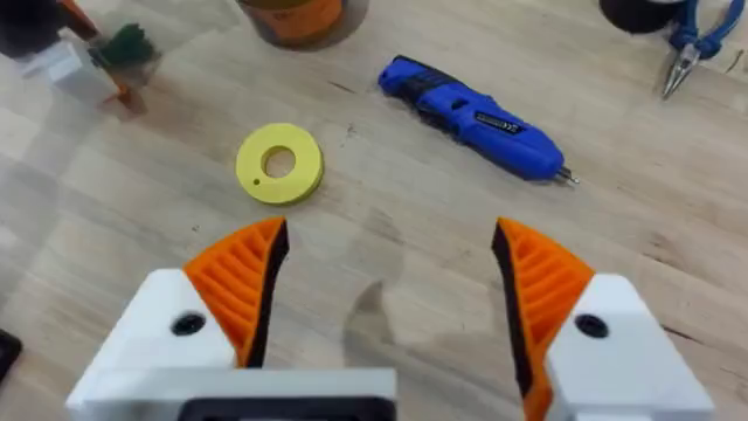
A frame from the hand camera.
In reality, the blue screwdriver is 5.0 cm wide.
The longest measurement of the blue screwdriver is around 23.4 cm.
The z-distance from the camera to the blue screwdriver is 43.2 cm.
